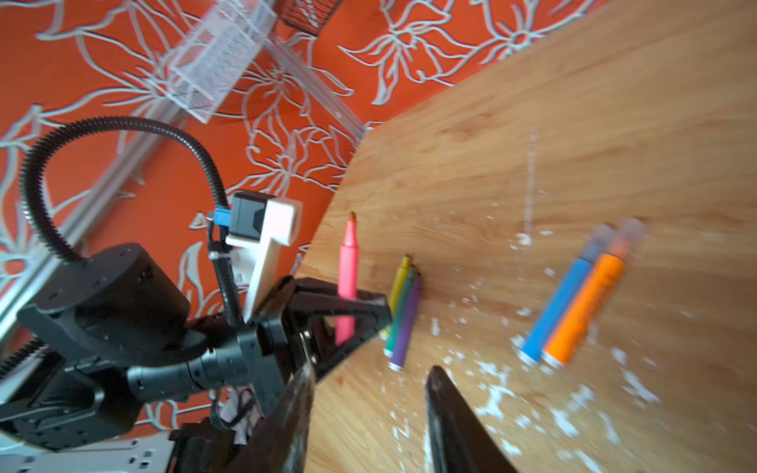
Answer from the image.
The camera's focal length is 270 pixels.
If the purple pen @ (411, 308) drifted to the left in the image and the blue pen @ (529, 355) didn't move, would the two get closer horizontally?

no

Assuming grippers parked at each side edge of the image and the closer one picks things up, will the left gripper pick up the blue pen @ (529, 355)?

no

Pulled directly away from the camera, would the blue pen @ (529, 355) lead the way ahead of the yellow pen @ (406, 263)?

no

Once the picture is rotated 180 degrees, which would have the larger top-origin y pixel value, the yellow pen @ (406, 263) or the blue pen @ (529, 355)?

the yellow pen

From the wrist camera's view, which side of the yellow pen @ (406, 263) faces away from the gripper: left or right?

right

